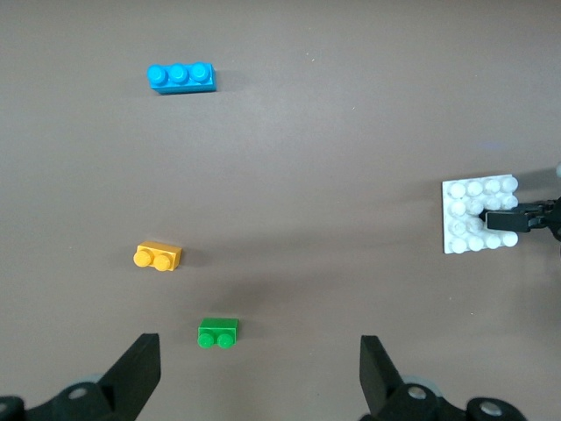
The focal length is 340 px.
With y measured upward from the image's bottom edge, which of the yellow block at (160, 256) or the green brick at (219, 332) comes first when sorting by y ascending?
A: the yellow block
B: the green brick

B

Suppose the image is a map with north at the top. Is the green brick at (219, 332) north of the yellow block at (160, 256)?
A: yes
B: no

B

